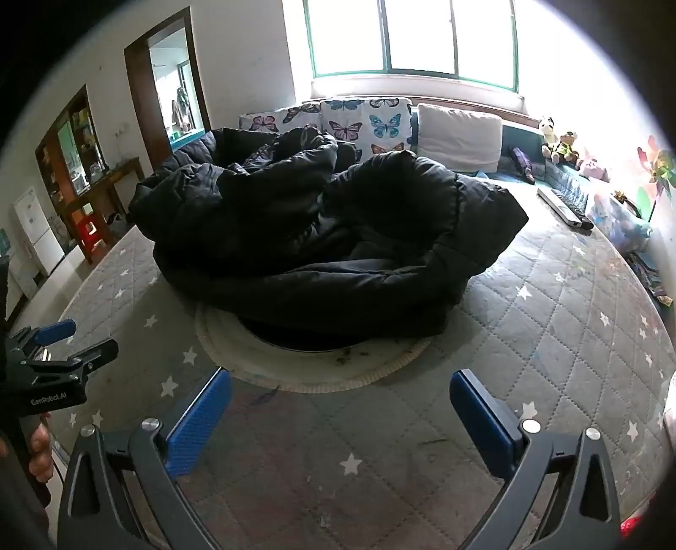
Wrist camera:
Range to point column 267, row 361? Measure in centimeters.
About 22.8 cm
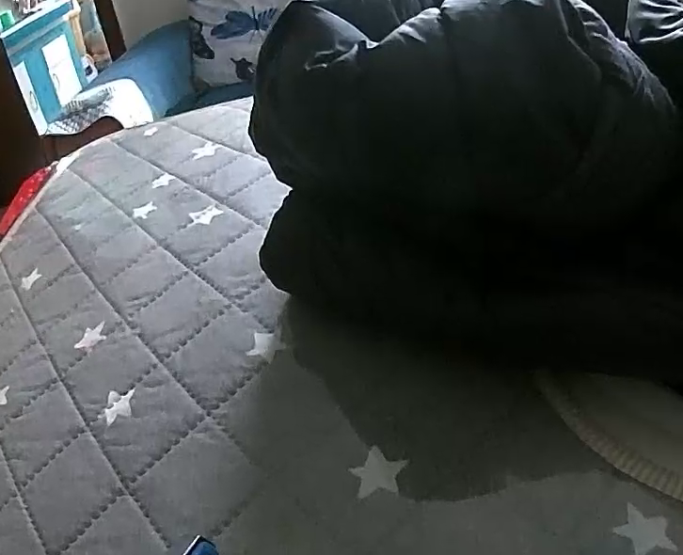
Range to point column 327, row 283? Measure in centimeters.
About 29.9 cm
